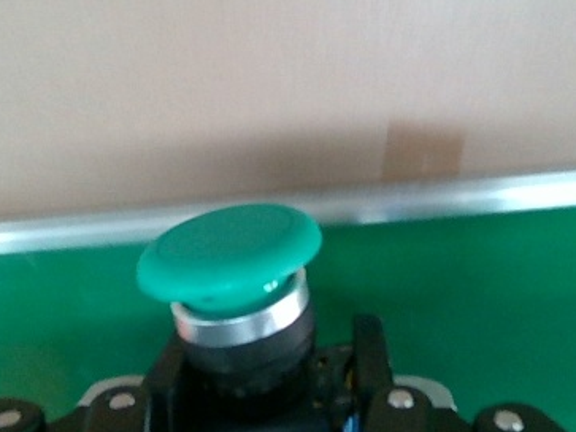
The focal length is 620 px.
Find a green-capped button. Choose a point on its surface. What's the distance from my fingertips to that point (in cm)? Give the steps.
Where the fingertips would meet: pixel (282, 353), depth ≈ 16.4 cm
Green-capped button: pixel (221, 262), depth ≈ 12.4 cm
Forward = object depth - fingertip depth = 12.4 - 16.4 = -4.0 cm
Right of the fingertips ≈ -1.0 cm
Down from the fingertips ≈ -3.3 cm
Straight-line distance = sqrt(forward^2 + right^2 + down^2) = sqrt((-4.0)^2 + (-1.0)^2 + (-3.3)^2) = 5.3 cm
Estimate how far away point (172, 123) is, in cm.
24.7
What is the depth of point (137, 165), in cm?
25.1
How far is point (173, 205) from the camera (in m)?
0.251
